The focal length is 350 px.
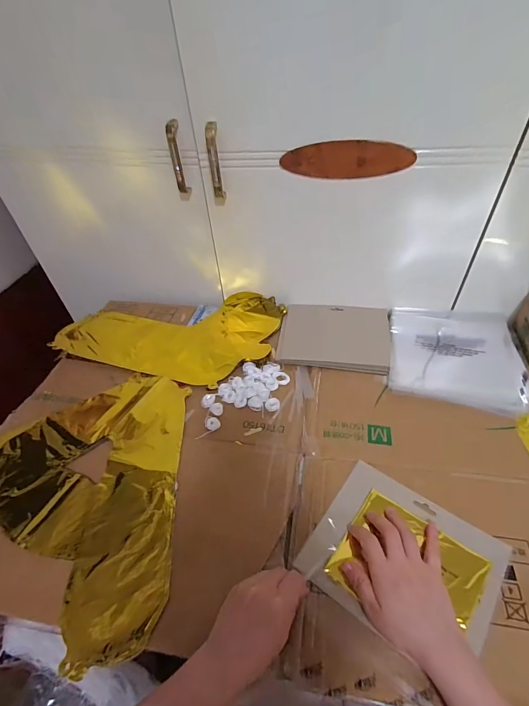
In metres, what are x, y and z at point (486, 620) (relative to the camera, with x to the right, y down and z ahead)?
(0.229, 0.276, 0.336)

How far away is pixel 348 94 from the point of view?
63.4 centimetres

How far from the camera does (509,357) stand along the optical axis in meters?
0.580

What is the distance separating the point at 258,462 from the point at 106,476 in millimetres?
209

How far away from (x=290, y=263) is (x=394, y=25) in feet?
1.256

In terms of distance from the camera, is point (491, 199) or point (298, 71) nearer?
point (491, 199)

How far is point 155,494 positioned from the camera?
0.446 meters

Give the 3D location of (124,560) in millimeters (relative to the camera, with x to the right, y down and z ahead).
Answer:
(-164, 245, 393)

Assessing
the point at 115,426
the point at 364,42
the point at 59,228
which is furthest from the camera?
the point at 59,228

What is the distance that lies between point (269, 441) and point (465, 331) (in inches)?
16.42

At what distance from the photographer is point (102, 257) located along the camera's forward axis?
0.836 meters

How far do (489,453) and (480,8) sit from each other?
0.613 metres

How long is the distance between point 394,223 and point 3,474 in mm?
741

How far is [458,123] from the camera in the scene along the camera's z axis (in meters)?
0.574

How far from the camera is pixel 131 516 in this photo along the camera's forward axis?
42.8 centimetres

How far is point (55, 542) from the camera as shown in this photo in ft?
1.352

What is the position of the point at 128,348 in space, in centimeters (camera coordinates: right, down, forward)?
(-25.9, -0.4, 66.7)

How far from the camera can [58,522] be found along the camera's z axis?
0.430 m

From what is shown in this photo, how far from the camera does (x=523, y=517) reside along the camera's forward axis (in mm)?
408

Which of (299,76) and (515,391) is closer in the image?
(515,391)

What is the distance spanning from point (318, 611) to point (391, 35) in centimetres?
81.4

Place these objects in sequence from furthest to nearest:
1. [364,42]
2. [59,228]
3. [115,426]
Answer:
[59,228] > [364,42] > [115,426]

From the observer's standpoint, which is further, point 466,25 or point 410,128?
point 410,128
